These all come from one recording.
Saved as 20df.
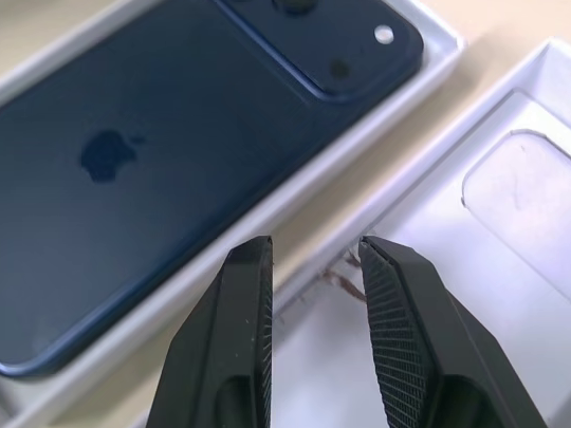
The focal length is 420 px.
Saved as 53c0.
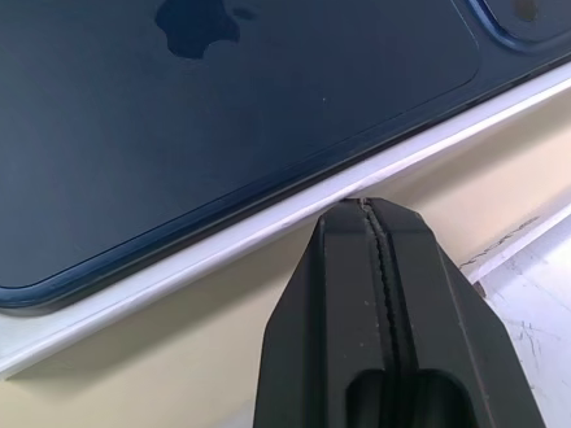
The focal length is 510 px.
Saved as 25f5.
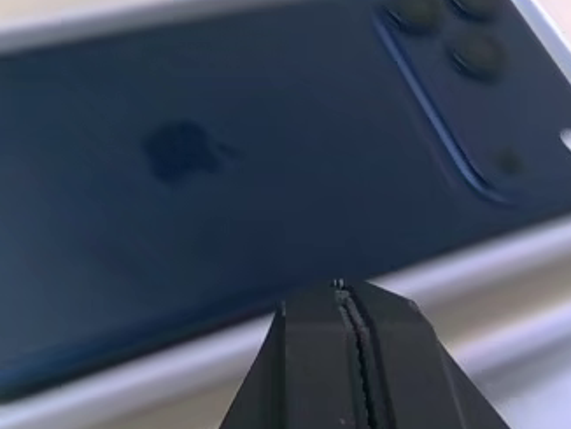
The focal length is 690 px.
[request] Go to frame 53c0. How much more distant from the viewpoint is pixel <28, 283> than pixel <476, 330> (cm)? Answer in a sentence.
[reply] It's 2.4 centimetres farther away.
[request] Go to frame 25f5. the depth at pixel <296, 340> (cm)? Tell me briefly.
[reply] Approximately 7.5 centimetres.
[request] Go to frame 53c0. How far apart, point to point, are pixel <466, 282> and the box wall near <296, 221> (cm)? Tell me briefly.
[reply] Around 3.9 centimetres.
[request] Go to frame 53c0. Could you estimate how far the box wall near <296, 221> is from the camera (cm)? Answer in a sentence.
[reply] It's about 10.2 centimetres away.
